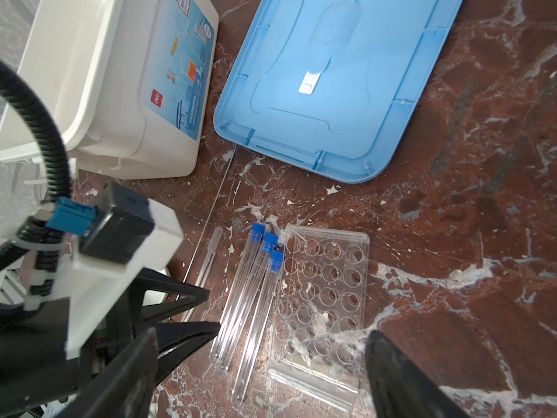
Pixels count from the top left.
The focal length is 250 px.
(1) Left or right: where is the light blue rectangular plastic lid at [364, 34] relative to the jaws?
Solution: Right
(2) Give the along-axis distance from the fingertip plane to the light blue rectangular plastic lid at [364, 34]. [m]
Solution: 0.274 meters
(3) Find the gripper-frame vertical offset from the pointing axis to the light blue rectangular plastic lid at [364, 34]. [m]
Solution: Up 0.116 meters
